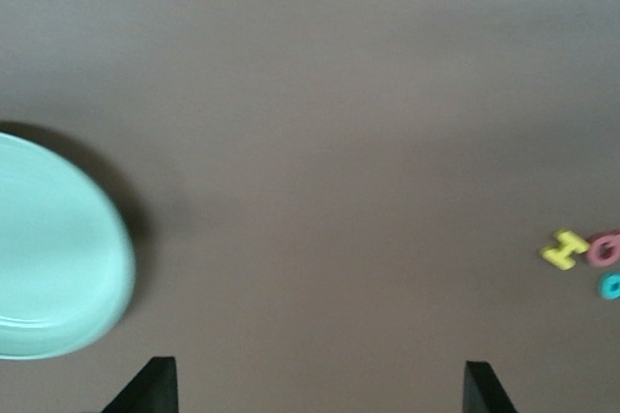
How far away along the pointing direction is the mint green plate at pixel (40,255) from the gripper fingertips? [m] Something like 0.232m.
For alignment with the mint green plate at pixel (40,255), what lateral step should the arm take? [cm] Roughly 24.6cm left.
